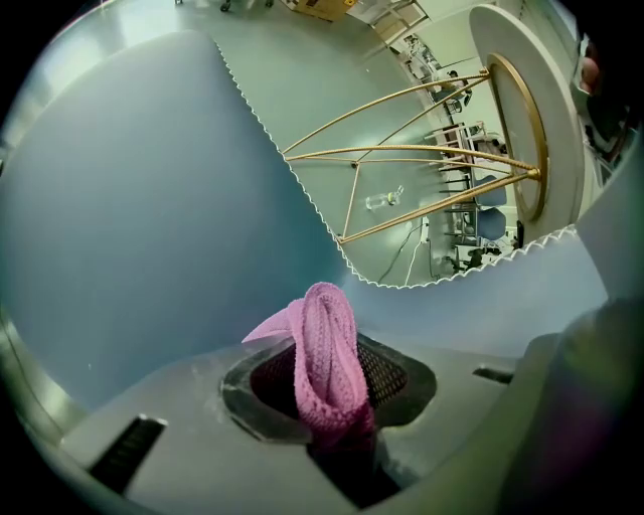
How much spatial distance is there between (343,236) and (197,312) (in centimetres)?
68.3

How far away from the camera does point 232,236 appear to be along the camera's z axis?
110mm

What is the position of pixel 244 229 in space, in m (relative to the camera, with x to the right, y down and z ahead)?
(-0.066, -0.021, 0.115)

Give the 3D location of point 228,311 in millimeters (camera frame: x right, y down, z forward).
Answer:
(-78, 45, 108)

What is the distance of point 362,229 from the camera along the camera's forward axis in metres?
0.822

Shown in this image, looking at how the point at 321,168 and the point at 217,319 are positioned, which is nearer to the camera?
the point at 217,319

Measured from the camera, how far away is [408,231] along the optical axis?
114.0cm

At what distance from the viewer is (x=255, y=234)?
0.396ft

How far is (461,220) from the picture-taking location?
2175mm

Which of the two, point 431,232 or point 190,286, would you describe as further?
point 431,232

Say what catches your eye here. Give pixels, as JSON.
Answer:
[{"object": "pink knitted cloth", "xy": [322, 327]}]

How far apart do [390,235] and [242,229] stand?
40.99 inches

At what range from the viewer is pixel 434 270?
170.3 centimetres

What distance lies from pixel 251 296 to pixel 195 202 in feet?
0.284

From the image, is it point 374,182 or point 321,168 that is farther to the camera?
point 374,182

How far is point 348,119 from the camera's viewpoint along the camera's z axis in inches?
27.93

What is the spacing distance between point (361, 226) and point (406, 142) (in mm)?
1032

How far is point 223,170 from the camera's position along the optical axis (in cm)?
10.1
